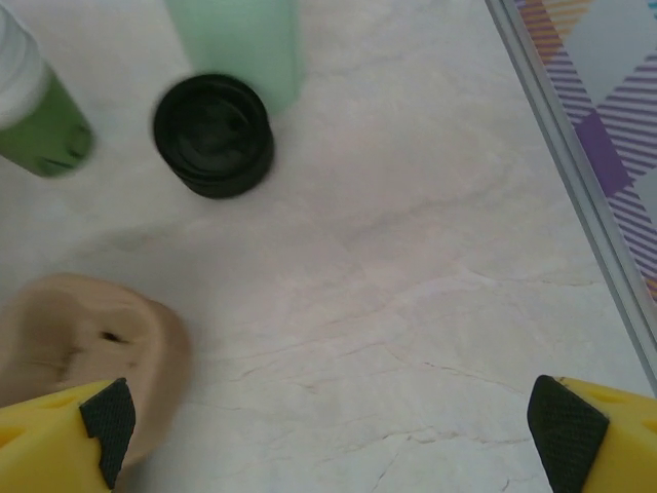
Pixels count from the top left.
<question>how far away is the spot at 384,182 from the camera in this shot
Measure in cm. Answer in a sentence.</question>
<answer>In camera coordinates, the spot at 384,182 has a depth of 36.4 centimeters.</answer>
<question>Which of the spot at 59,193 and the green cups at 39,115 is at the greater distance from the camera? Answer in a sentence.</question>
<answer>Of the spot at 59,193 and the green cups at 39,115, the one farther from the camera is the spot at 59,193.</answer>
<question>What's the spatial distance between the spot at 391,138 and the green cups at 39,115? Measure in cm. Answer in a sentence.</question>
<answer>Between the spot at 391,138 and the green cups at 39,115, the distance is 28.3 centimeters.</answer>
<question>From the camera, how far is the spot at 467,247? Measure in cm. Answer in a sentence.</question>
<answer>In camera coordinates, the spot at 467,247 has a depth of 34.5 centimeters.</answer>
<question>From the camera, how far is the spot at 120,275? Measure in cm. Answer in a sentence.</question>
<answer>In camera coordinates, the spot at 120,275 has a depth of 33.3 centimeters.</answer>
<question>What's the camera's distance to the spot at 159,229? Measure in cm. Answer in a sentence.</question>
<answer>The range from the camera to the spot at 159,229 is 34.7 centimeters.</answer>
